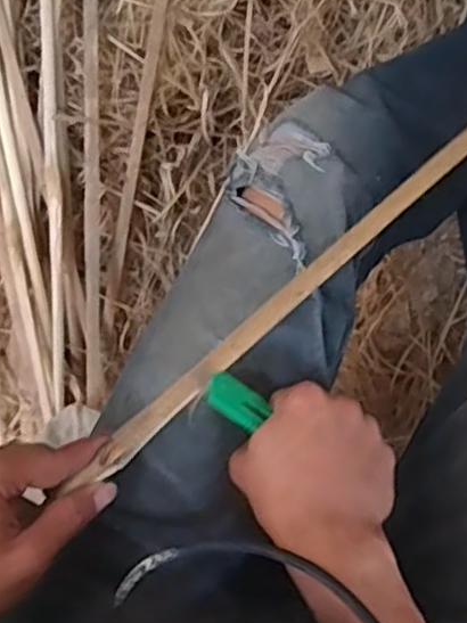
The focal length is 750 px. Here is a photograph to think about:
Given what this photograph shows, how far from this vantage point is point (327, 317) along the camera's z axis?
518 millimetres

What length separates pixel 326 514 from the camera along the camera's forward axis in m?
0.426

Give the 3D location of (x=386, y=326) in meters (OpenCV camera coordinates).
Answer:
(0.176, 0.017, 0.851)

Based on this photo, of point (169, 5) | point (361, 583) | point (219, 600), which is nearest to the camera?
point (361, 583)

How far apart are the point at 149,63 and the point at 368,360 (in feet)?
1.240

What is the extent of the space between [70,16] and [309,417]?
1.607 ft

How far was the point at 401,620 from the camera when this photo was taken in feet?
1.306

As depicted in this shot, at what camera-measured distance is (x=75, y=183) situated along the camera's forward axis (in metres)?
0.765

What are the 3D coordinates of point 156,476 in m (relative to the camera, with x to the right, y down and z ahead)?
(-0.047, 0.103, 0.472)

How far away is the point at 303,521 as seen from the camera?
1.405 ft

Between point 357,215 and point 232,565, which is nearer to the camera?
point 232,565

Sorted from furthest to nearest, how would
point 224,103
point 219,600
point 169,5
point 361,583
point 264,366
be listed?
point 224,103, point 169,5, point 264,366, point 219,600, point 361,583

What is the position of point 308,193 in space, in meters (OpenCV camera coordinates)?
(0.053, -0.083, 0.526)

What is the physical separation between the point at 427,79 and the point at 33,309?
439 mm

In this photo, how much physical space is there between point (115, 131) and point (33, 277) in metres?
0.167

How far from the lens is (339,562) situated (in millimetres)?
410

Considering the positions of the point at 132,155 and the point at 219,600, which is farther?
the point at 132,155

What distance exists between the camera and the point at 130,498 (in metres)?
0.467

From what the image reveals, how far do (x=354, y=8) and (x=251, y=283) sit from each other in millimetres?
472

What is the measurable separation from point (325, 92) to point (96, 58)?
270mm

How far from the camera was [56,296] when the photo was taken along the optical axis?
30.26 inches

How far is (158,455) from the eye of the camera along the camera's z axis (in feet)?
1.553

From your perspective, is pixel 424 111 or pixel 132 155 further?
pixel 132 155
